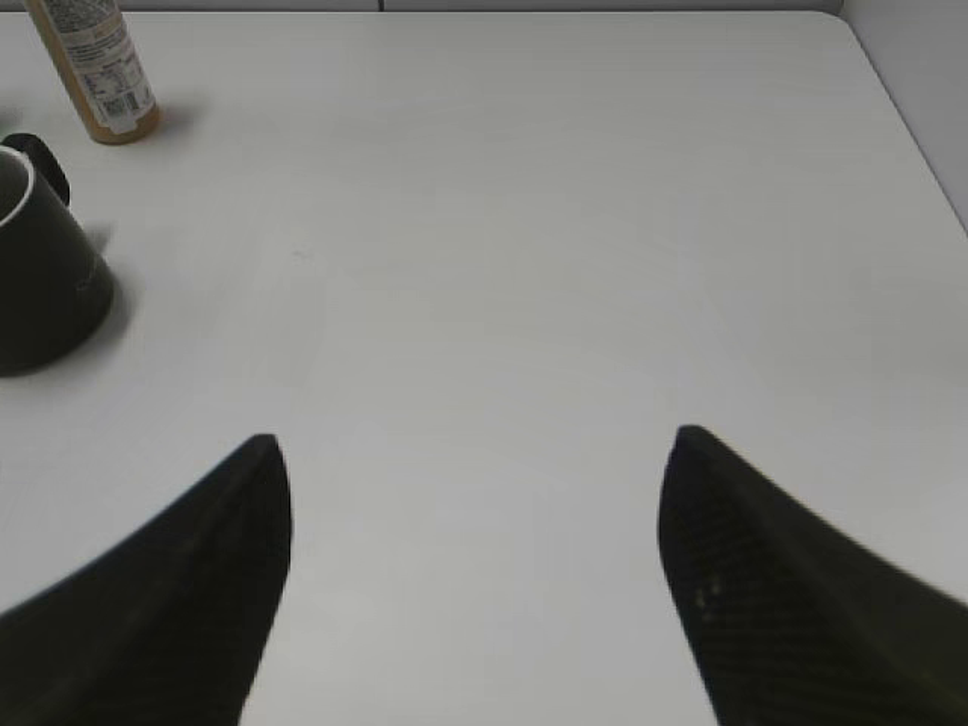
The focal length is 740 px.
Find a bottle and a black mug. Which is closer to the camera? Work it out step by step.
Bottle: pixel (85, 37), depth: about 46.4 cm
Black mug: pixel (55, 280), depth: about 37.4 cm
Depths: 37.4 < 46.4
Closer to the camera: black mug
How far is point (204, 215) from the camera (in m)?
0.474
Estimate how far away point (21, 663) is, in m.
0.063
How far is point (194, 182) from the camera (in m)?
0.494
